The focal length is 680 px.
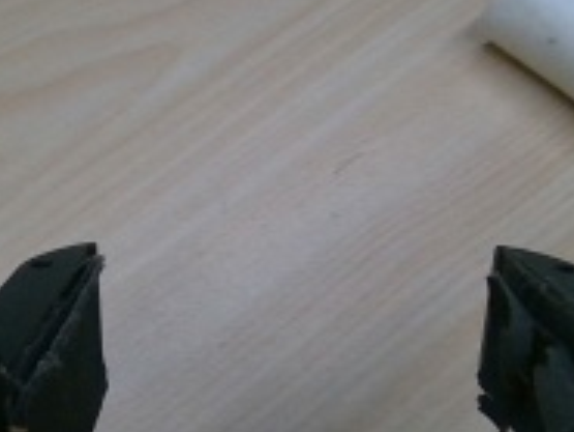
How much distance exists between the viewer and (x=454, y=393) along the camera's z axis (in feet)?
0.437

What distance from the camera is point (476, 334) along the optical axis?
14.0 cm

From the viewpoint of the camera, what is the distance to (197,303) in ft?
0.469

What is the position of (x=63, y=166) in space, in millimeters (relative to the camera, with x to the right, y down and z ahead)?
(-55, -12, 163)

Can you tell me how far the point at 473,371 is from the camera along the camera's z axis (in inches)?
5.35

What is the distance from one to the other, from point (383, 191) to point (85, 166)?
0.072 metres

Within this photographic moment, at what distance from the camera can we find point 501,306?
3.80 inches

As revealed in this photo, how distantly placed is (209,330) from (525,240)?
0.073 m

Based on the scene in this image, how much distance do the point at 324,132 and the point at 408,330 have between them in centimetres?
5.6

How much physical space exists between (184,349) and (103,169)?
5.2 cm

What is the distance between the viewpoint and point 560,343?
8.3cm

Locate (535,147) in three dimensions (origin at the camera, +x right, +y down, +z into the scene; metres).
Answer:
(0.059, -0.016, 0.169)

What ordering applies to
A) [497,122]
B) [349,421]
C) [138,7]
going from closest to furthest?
[349,421], [497,122], [138,7]

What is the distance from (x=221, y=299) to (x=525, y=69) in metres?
0.102

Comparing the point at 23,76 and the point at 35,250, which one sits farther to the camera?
the point at 23,76

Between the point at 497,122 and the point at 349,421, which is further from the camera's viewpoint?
the point at 497,122

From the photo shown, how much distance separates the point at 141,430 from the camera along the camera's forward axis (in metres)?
0.127

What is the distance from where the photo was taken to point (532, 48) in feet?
0.583

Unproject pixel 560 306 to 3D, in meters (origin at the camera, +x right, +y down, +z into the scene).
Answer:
(0.033, 0.011, 0.083)

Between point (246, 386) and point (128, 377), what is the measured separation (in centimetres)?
2.4

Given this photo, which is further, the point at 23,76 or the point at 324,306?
the point at 23,76

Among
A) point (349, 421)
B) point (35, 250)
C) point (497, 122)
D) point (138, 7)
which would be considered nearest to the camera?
point (349, 421)

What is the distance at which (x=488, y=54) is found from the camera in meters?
0.187
